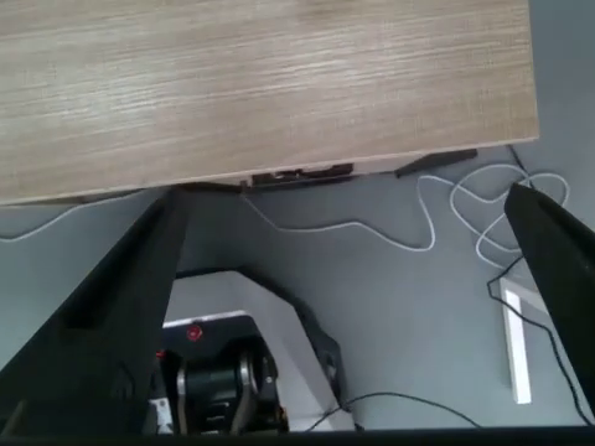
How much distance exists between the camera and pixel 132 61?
329mm

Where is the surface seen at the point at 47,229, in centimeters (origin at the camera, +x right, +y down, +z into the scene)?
(-66.7, 1.8, 110.5)

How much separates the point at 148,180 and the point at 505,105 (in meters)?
0.285

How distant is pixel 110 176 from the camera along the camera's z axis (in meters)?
0.334

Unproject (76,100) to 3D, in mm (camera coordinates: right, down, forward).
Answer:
(-180, -100, 335)

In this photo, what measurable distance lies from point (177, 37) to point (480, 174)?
2.858 feet

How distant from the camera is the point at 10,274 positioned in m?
1.117

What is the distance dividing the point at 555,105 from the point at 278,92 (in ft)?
3.163

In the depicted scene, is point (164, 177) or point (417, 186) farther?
point (417, 186)

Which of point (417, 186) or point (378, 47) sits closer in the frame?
point (378, 47)

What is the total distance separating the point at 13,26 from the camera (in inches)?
13.38

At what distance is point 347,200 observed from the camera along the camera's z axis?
1.031 meters

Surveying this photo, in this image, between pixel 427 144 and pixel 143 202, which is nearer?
pixel 427 144

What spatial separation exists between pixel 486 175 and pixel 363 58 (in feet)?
2.640

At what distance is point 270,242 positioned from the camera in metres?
1.043

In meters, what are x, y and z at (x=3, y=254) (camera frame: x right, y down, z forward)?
(-0.794, 0.085, 1.118)

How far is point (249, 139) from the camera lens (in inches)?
12.66

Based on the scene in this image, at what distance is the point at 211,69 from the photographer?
0.322m

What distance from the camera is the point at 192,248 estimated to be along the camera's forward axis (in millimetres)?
1067

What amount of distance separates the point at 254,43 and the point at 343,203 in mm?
736

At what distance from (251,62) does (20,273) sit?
1096 millimetres
